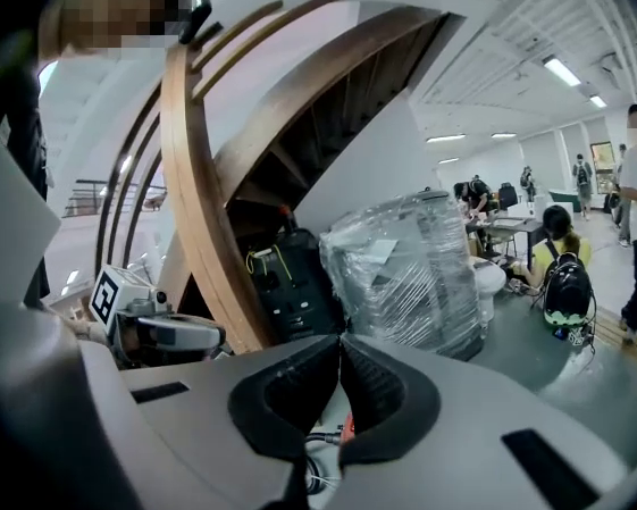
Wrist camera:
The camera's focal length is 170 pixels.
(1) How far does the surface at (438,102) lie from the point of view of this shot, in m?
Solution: 1.967 m
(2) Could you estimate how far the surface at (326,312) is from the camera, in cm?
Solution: 133.1 cm
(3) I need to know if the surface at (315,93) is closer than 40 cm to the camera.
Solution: nope
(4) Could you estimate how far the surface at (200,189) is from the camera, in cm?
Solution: 57.0 cm
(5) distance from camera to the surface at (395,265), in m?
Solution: 0.656 m
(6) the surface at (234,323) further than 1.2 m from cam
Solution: nope
